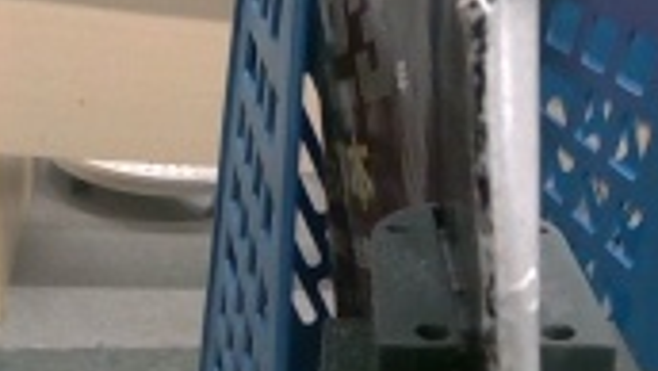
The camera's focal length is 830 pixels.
**How far into the scene is the surface at (625,292), counting from the camera? Answer in centimetres. A rough figure will do. Don't use digits.**
nineteen centimetres

**Estimate the camera's range to the surface at (116,281). Answer in centimetres. A rough figure will do. Don't use digits.**
one hundred sixty-six centimetres

**From where the camera sits, does the surface at (28,296) lie nearer than the surface at (242,311)? (yes/no)**
no

**Given the surface at (174,323) and the surface at (250,361), return the one farther from the camera.**
the surface at (174,323)

